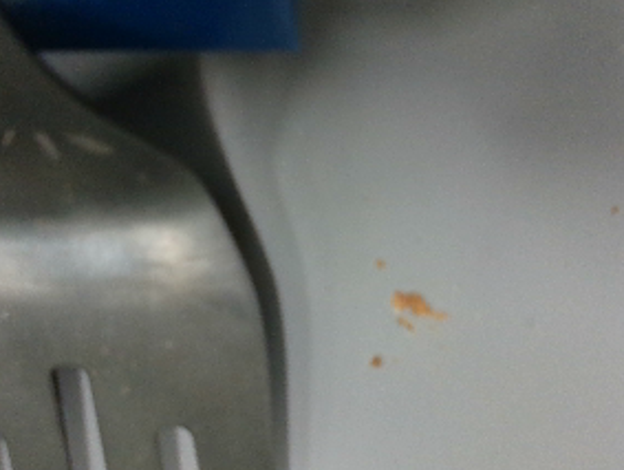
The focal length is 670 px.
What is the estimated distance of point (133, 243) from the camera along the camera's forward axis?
67 mm

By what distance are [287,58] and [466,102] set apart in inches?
0.71

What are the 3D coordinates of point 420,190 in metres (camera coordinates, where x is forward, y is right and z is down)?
(0.069, 0.011, -0.005)

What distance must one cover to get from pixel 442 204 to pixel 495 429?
0.090ft

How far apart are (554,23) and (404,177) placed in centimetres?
2.0

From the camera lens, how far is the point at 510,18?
0.210 ft

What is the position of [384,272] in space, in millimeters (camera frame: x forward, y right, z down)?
(72, 8, 4)

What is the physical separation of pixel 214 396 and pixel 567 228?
0.136ft

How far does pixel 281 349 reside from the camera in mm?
75

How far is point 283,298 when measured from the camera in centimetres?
7.3

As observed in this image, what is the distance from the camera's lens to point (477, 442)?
0.078m

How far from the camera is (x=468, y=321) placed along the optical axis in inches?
2.89

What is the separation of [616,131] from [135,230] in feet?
0.159

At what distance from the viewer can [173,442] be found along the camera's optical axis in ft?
0.247

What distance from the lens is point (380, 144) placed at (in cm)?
6.8

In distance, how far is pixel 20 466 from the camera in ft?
0.247

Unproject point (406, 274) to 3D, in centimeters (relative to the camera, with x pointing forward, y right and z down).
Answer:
(7.2, 1.0, 0.4)
